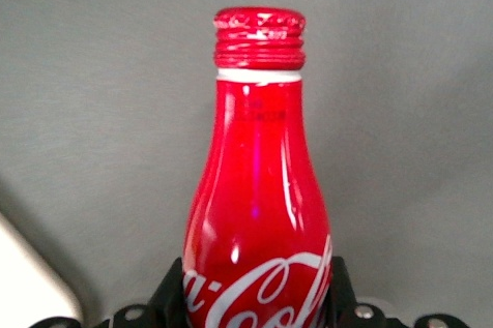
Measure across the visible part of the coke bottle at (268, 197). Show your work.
Real size: about 3.9 cm
Edge pixels: (194, 197), (321, 197)
Size in the image = 321 - 194 = 127 px
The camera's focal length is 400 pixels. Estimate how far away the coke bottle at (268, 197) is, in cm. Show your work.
Distance from the camera = focal length * real size / size in the image = 400 * 3.9 / 127 = 12.3 cm
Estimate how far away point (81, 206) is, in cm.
22.1
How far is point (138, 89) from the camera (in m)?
0.208
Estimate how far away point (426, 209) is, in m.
0.223
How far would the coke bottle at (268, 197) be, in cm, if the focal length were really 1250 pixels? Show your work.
Distance from the camera = focal length * real size / size in the image = 1250 * 3.9 / 127 = 38.4 cm
